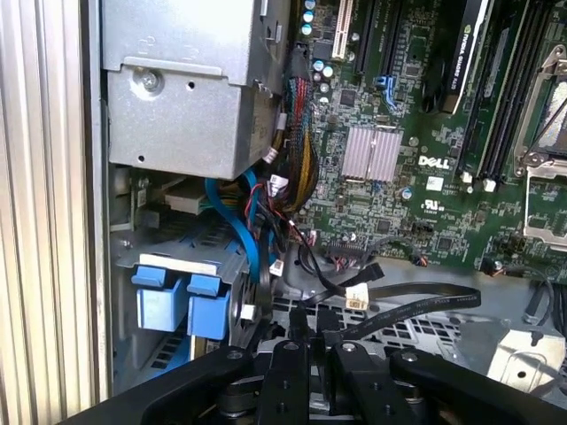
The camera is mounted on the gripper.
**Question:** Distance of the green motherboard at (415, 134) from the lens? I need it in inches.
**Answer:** 11.5

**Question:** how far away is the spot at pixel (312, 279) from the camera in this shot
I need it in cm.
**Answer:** 34.8

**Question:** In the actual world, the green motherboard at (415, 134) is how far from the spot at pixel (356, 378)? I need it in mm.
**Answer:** 246

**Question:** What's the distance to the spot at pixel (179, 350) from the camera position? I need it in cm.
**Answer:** 29.1

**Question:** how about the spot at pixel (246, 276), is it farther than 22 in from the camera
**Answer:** no

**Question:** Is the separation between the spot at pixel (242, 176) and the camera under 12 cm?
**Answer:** no

